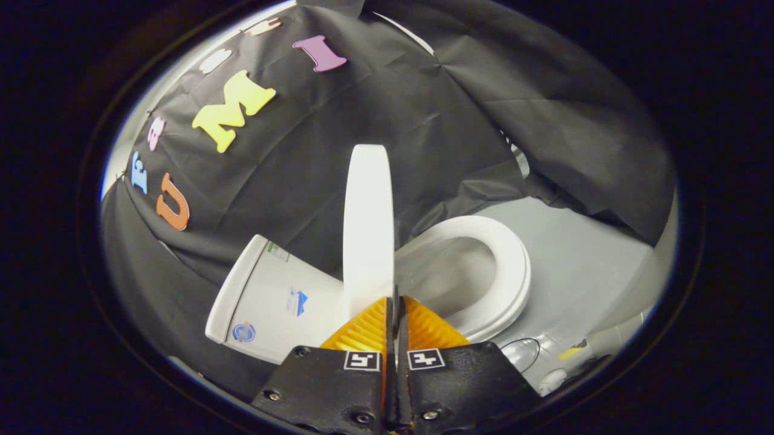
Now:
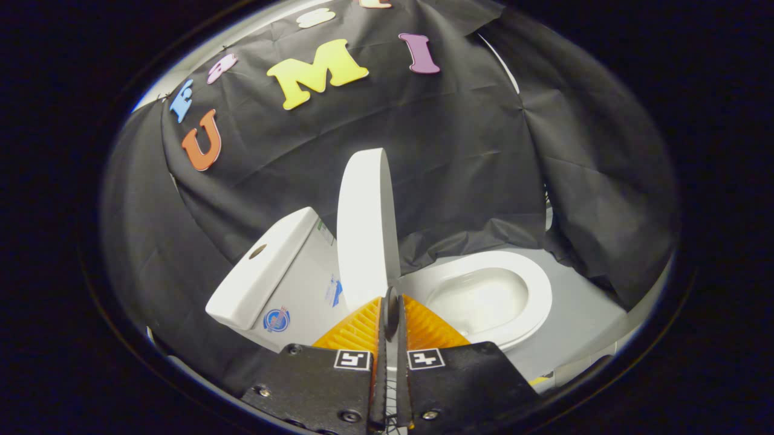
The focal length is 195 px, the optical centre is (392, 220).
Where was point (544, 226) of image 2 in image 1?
[520, 172]
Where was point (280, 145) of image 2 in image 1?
[232, 184]
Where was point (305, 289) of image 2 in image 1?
[264, 305]
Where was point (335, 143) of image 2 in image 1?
[275, 165]
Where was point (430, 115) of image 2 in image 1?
[350, 105]
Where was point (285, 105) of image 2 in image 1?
[219, 149]
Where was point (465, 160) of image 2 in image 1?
[406, 134]
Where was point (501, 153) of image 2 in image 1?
[440, 115]
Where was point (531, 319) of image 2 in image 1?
[507, 293]
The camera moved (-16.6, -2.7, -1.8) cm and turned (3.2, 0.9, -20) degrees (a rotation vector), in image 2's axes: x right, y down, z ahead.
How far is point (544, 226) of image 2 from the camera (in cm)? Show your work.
Match in image 1: (520, 172)
Lens distortion: too large to triangulate
Estimated depth ≈ 91.2 cm
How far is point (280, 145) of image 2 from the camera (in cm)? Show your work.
Match in image 1: (232, 184)
Lens distortion: too large to triangulate
Estimated depth ≈ 68.3 cm
